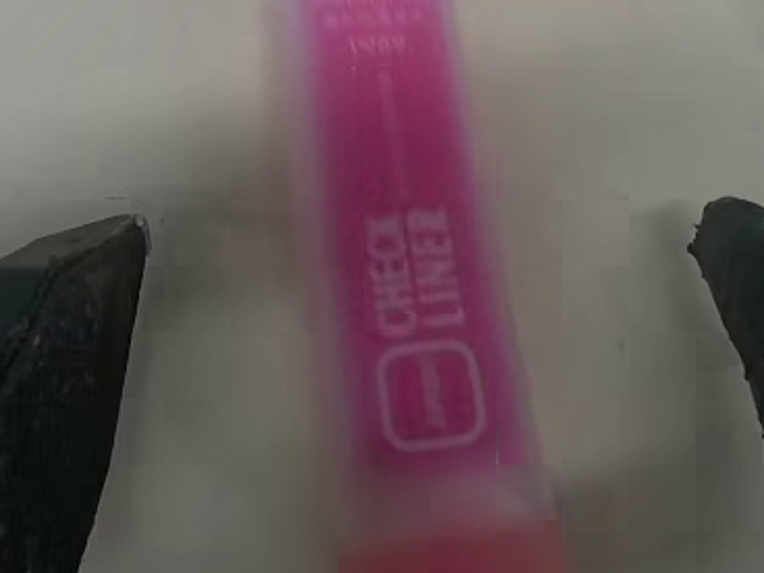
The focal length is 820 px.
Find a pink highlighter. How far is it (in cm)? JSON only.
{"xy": [453, 559], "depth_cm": 9.1}
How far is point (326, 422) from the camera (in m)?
0.096
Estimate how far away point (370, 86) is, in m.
0.109
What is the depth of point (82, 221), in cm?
10.4
